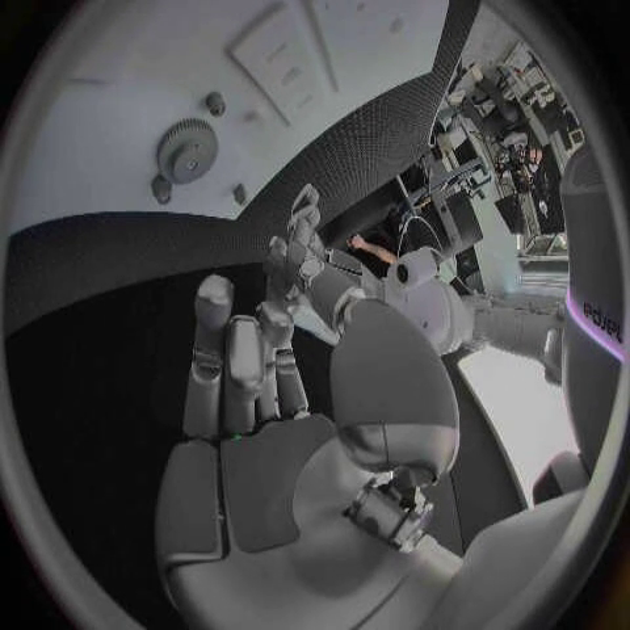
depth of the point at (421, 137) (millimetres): 312
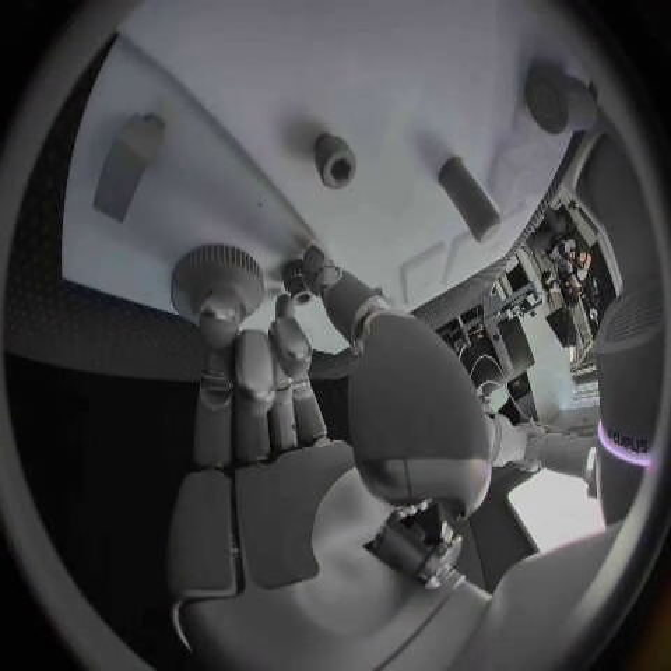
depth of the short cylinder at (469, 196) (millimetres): 68
